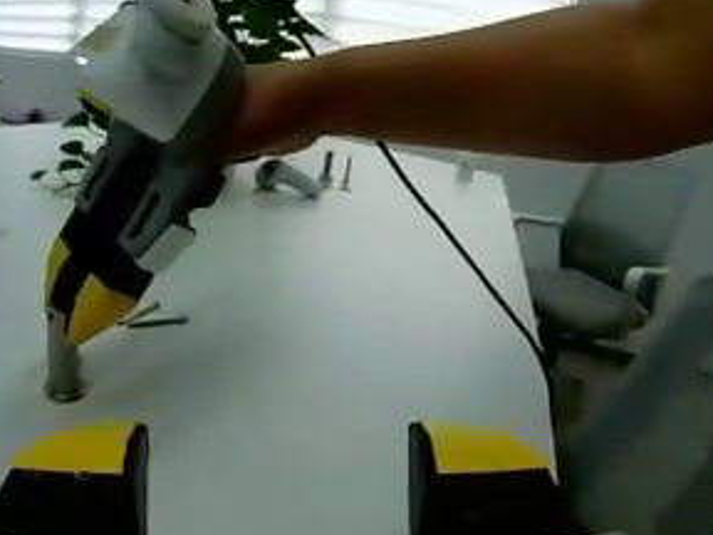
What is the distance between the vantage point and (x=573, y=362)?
7.111 feet

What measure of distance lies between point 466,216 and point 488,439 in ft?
3.156

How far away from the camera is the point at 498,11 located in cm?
211.3

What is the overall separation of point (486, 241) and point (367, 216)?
8.23 inches

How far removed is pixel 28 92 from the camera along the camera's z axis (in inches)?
115.38

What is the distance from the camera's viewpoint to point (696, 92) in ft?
0.732

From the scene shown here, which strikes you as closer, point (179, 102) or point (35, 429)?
point (179, 102)

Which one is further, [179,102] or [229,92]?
[229,92]

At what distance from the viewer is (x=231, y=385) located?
0.348 metres

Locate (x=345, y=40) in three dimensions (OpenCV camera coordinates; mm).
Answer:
(-31, -1076, 2335)

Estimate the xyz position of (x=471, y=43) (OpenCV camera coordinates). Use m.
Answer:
(0.064, -0.114, 0.252)

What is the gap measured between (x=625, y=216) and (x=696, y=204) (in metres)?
0.682

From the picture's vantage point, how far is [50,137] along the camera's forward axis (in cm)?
99.8

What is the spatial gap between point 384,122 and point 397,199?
0.820 metres

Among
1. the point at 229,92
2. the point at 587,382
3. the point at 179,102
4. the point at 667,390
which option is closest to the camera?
the point at 179,102

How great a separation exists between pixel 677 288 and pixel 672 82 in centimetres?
232.2

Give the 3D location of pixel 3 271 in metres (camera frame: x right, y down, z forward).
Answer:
(-0.321, 0.013, 0.402)

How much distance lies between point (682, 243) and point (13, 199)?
2.448m

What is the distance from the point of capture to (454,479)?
0.305 feet

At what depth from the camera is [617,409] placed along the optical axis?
0.321 metres

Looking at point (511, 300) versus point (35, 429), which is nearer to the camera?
point (35, 429)

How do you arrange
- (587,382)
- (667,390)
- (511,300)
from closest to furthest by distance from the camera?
(667,390), (511,300), (587,382)

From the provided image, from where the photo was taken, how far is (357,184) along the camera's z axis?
1142 millimetres
